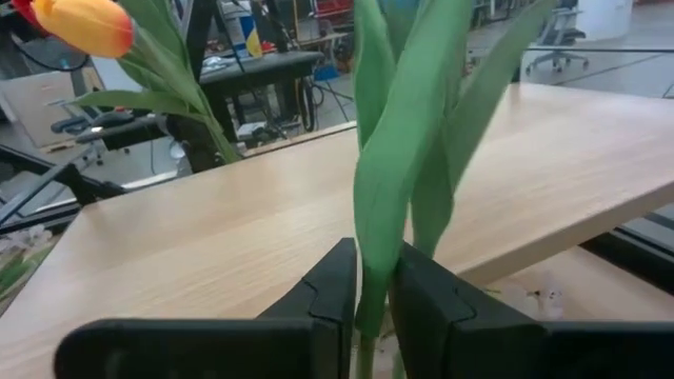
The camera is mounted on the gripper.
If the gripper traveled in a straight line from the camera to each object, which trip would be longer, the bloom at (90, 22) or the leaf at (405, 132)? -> the bloom
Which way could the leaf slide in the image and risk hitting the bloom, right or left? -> left
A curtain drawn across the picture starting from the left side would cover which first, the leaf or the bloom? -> the bloom
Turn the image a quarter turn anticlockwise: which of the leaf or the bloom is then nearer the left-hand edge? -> the bloom
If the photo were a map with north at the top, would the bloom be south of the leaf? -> no
